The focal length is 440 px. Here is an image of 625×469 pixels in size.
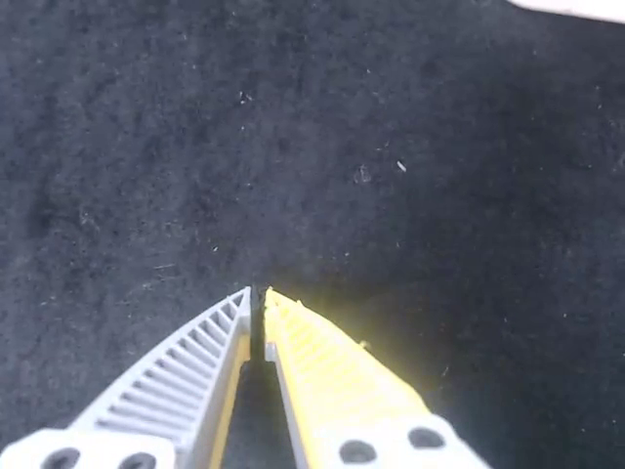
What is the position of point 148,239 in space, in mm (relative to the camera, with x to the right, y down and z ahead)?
(-47, 4, 138)

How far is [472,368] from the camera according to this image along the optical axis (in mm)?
130

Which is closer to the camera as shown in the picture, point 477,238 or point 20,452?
point 20,452

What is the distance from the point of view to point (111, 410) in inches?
3.24

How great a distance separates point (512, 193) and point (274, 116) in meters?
0.08

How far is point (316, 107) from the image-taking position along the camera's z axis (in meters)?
0.14

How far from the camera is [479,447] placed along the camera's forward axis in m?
0.13

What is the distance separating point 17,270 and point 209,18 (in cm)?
10.0

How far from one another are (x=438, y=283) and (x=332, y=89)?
0.07m

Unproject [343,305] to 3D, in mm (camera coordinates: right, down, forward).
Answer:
(12, 23, 131)

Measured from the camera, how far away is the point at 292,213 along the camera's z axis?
5.50 inches

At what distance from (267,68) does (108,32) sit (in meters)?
0.05

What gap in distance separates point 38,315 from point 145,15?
10.0cm

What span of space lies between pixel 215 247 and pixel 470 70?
100mm

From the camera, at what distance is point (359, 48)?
145 millimetres

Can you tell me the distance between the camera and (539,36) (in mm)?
147

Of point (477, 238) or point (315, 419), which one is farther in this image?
point (477, 238)

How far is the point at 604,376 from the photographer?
0.14 meters

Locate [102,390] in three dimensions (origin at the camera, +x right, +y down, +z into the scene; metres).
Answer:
(-0.060, 0.049, 0.134)

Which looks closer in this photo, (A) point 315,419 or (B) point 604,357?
(A) point 315,419

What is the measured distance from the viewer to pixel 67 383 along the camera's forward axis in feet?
0.44
